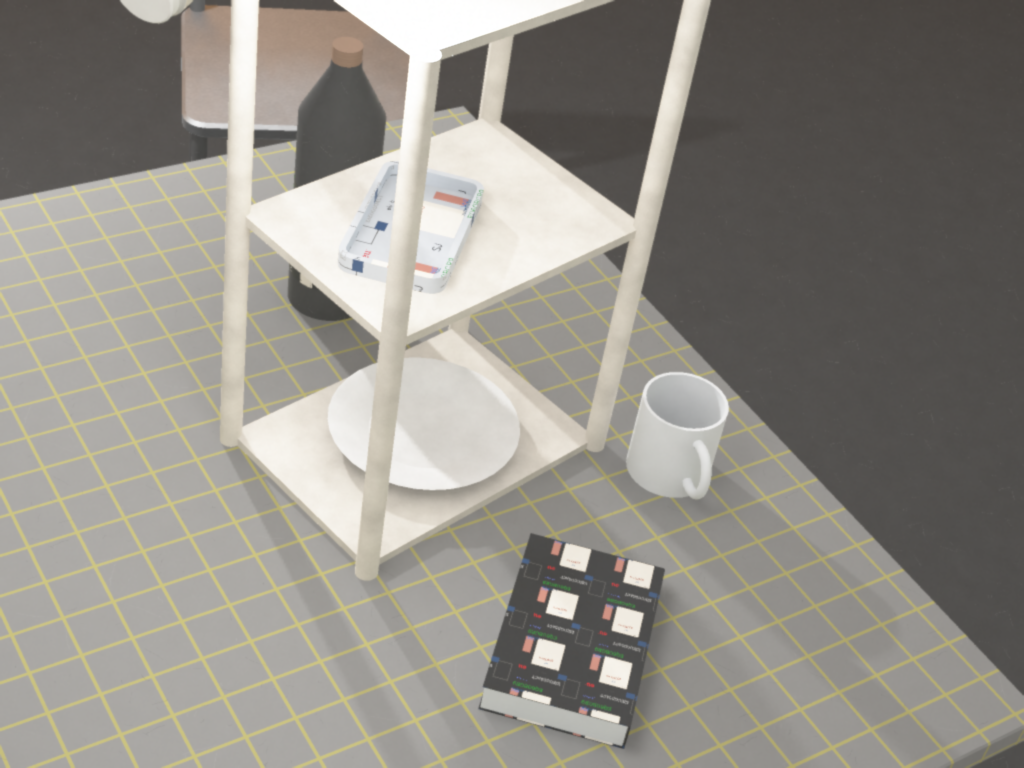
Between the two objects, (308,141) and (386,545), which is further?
(308,141)

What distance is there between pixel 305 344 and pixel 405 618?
1.250ft

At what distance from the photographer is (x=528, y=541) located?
1.522 metres

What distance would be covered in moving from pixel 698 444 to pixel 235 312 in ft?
1.492

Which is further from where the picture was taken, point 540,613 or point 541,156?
point 541,156

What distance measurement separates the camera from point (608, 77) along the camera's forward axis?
407.0 cm

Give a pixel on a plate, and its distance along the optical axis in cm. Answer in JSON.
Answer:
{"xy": [432, 425], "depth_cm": 164.7}

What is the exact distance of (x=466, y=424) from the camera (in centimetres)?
165.5

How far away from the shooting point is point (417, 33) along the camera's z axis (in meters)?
1.173

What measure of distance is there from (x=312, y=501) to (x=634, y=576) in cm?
31.0

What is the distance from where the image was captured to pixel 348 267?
138.3 cm

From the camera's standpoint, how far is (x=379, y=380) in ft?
4.412

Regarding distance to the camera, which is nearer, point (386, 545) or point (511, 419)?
point (386, 545)

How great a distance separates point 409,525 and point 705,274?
2063 millimetres

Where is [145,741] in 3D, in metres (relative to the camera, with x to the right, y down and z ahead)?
(-0.298, 0.290, 1.340)

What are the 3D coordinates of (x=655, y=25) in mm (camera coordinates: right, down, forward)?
(374, -934, 4300)

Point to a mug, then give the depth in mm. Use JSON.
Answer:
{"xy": [671, 447], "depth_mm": 1593}

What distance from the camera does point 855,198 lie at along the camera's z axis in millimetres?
3813

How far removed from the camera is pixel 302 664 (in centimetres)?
142.0
